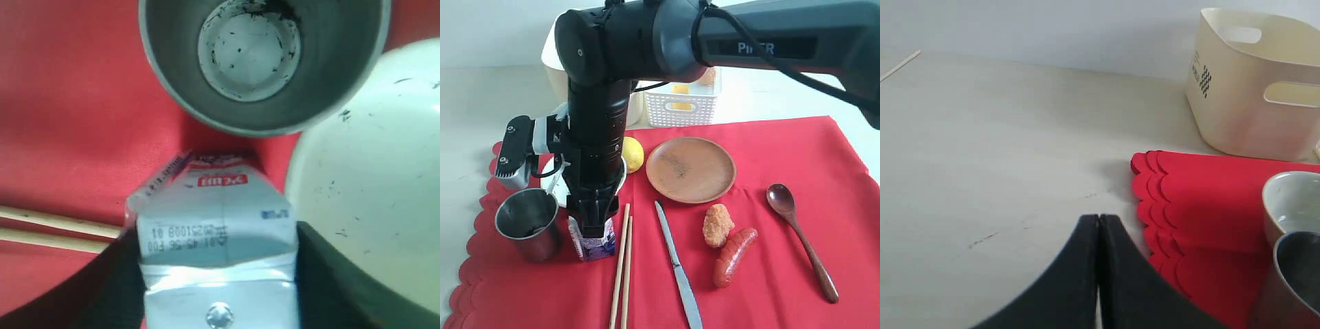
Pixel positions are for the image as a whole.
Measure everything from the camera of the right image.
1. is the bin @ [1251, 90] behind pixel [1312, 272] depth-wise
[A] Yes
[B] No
A
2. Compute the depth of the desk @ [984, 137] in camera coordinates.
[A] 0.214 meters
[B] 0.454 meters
B
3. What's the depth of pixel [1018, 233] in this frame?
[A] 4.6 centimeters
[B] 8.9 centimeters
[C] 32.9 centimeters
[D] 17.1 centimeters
C
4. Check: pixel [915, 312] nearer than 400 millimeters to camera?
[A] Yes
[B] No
A
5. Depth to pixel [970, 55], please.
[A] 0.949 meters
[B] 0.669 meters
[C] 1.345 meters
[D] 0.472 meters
B
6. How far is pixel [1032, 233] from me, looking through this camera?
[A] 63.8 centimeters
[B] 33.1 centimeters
B
